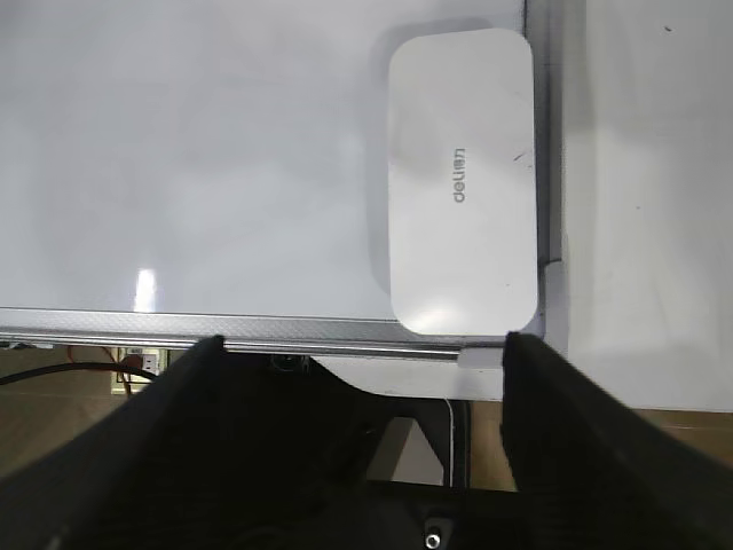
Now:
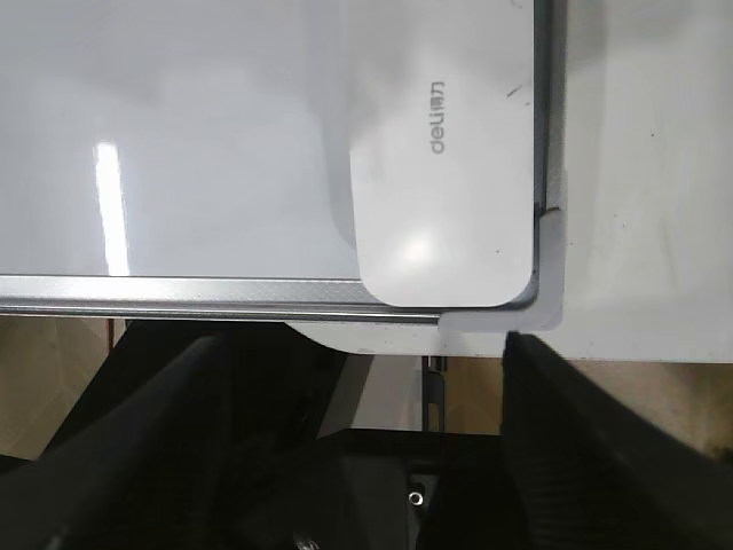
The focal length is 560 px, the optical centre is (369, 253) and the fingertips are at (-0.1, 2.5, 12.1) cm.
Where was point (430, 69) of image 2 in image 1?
[453, 138]
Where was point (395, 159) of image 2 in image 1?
[424, 207]
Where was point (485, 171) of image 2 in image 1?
[496, 216]
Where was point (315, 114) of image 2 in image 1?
[357, 184]
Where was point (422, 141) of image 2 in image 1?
[446, 193]
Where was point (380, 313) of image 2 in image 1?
[406, 349]
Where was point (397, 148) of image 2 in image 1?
[426, 198]
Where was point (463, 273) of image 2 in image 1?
[478, 304]
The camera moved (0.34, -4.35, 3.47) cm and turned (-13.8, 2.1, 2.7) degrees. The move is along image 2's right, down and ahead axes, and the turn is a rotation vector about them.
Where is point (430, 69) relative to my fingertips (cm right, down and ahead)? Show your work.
In image 1: (453, 138)
Lens distortion: small
Corrected for the turn = (453, 138) rotated by (13.8, -2.1, -2.7) degrees = (429, -16)
Parallax in y = -16 - 69 = -85 px
Pixels from centre = -16 - 253 = -269 px
Depth = (focal length * move down - pixels from centre * move ahead) / parallax = (560 * (-4.35) - (-269) * 3.47) / (-85) = (-2436 - (-933.43)) / (-85) = -1502.57 / (-85) = 17.7 cm
Right of the camera = (x - centre x) * depth / focal length = (430 - 369) * 17.7 / 560 = 1.9 cm
Down from the camera = (y - centre y) * depth / focal length = (69 - 253) * 17.7 / 560 = -5.8 cm
Offset = (right, down, depth) - fingertips = (1.9, -5.8, 17.7) - (-0.1, 2.5, 12.1) = (2.0, -8.3, 5.6) cm
Would closing now pinch that exact spot? no
